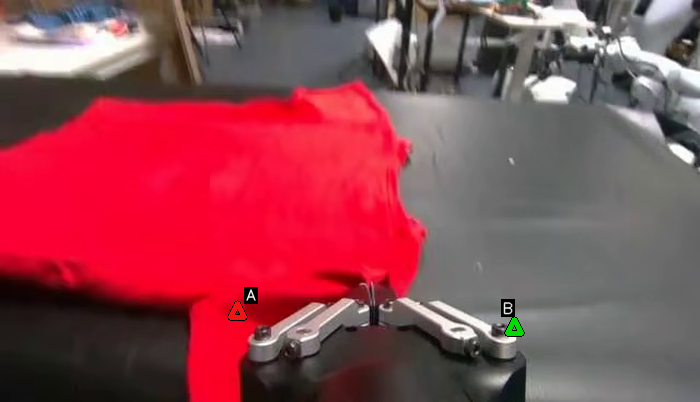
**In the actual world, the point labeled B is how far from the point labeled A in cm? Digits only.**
19.4

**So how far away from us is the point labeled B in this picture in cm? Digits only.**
25.6

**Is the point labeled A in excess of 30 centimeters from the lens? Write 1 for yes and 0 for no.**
0

